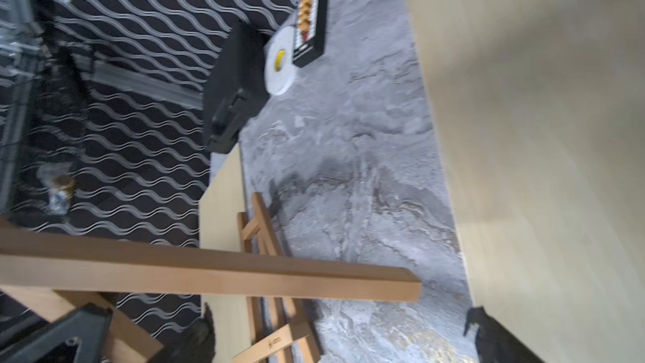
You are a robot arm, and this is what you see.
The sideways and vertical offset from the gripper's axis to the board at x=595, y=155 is 167 mm right and 23 mm up.
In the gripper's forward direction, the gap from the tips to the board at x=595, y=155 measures 107 mm.
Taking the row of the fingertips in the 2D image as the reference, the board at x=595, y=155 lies above it.
